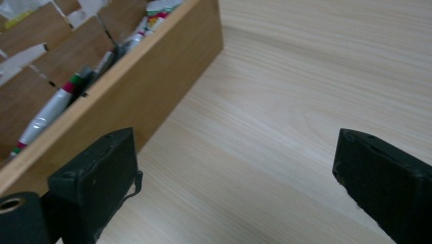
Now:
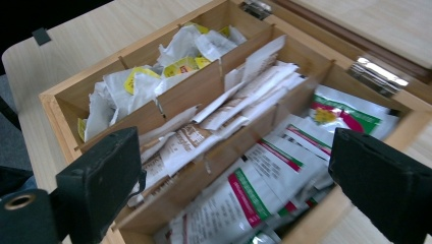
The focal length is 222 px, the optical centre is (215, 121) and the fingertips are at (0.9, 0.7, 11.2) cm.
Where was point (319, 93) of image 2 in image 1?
[149, 9]
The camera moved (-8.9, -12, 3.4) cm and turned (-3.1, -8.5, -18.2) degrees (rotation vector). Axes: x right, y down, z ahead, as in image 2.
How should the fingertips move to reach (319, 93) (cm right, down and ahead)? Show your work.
In image 1: (149, 9)
Lens distortion: small
Corrected for the turn = (149, 9) rotated by (3.1, 8.5, 18.2) degrees = (222, -14)
Disparity in y = -14 - 93 = -107 px
Pixels from centre = -14 - 121 = -135 px
Depth = (focal length * move down - pixels from centre * move ahead) / disparity = (222 * (-12) - (-135) * 3.4) / (-107) = (-2664 - (-459)) / (-107) = -2205 / (-107) = 20.6 cm
Right of the camera = (x - centre x) * depth / focal length = (319 - 215) * 20.6 / 222 = 9.7 cm
Down from the camera = (y - centre y) * depth / focal length = (93 - 121) * 20.6 / 222 = -2.6 cm
From the fingertips = (right, down, depth) - fingertips = (9.7, -2.6, 20.6) - (0.9, 0.7, 11.2) = (8.8, -3.3, 9.4) cm
Is that point where the fingertips would close? no
